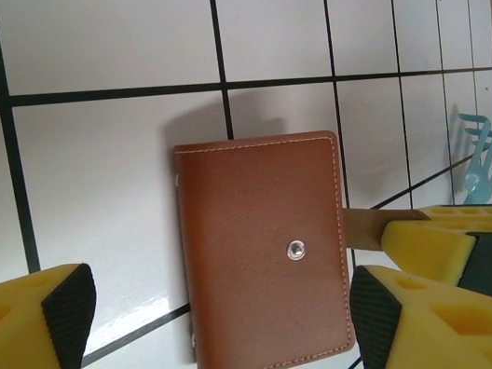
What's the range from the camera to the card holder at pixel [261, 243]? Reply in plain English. Roughly 16.1 centimeters.
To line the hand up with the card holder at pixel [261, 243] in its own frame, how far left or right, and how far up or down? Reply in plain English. It's 1.7 centimeters right and 3.7 centimeters down in the gripper's frame.
